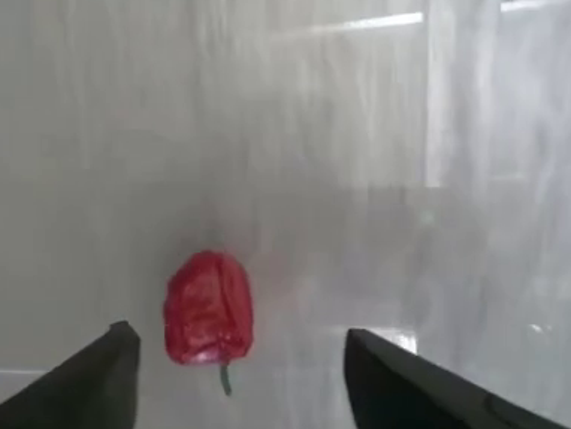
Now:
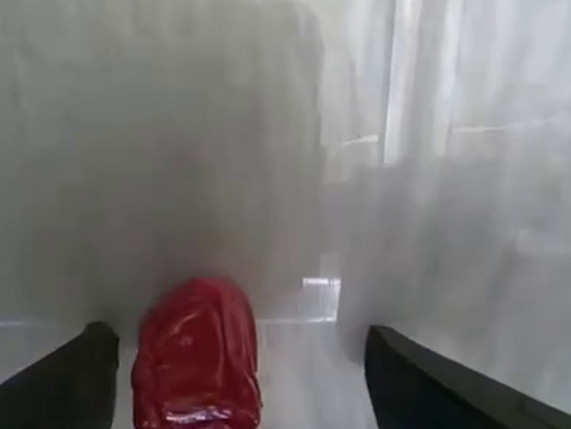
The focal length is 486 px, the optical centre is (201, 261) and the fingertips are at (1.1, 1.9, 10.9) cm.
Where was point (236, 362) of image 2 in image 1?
[229, 304]
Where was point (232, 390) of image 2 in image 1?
[232, 322]
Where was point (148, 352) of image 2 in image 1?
[175, 295]
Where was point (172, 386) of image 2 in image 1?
[191, 318]
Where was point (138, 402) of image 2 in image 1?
[168, 329]
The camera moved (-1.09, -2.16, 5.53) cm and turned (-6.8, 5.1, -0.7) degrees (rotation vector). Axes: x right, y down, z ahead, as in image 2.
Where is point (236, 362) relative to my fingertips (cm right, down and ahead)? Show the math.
Match in image 1: (229, 304)
Lens distortion: small
Corrected for the turn = (229, 304) rotated by (6.8, -5.1, 0.7) degrees = (185, 246)
Disparity in y = 246 − 362 = -116 px
Pixels from centre = 246 − 261 = -15 px
Depth = (focal length × move down − pixels from centre × move ahead) ÷ disparity = (486 × (-2.16) − (-15) × 5.53) ÷ (-116) = (-1049.76 − (-82.95)) ÷ (-116) = -966.81 ÷ (-116) = 8.3 cm
Right of the camera = (x − centre x) × depth ÷ focal length = (236 − 201) × 8.3 ÷ 486 = 0.6 cm
Down from the camera = (y − centre y) × depth ÷ focal length = (362 − 261) × 8.3 ÷ 486 = 1.7 cm
From the fingertips = (right, down, depth) − fingertips = (0.6, 1.7, 8.3) − (1.1, 1.9, 10.9) = (-0.5, -0.2, -2.6) cm
Between the fingers? maybe
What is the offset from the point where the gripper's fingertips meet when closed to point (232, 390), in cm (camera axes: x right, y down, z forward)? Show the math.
Match in image 1: (232, 322)
Lens distortion: small
Corrected for the turn = (232, 322) rotated by (6.8, -5.1, 0.7) degrees = (188, 264)
Disparity in y = 264 − 390 = -126 px
Pixels from centre = 264 − 261 = 3 px
Depth = (focal length × move down − pixels from centre × move ahead) ÷ disparity = (486 × (-2.16) − 3 × 5.53) ÷ (-126) = (-1049.76 − 16.59) ÷ (-126) = -1066.35 ÷ (-126) = 8.5 cm
Right of the camera = (x − centre x) × depth ÷ focal length = (232 − 201) × 8.5 ÷ 486 = 0.5 cm
Down from the camera = (y − centre y) × depth ÷ focal length = (390 − 261) × 8.5 ÷ 486 = 2.3 cm
From the fingertips = (right, down, depth) − fingertips = (0.5, 2.3, 8.5) − (1.1, 1.9, 10.9) = (-0.6, 0.4, -2.4) cm
Between the fingers? yes
